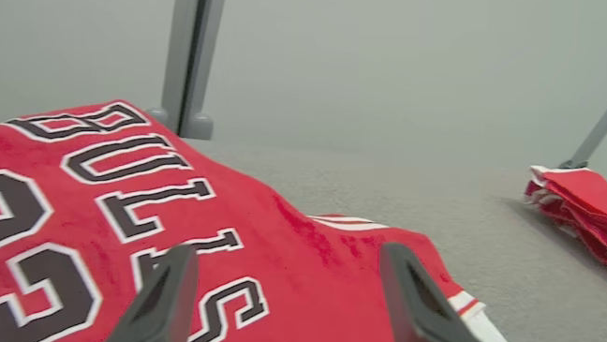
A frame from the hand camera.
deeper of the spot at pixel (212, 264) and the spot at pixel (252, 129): spot at pixel (252, 129)
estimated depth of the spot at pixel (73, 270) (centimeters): 18.7
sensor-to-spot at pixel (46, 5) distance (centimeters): 60.1
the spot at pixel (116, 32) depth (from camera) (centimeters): 64.9
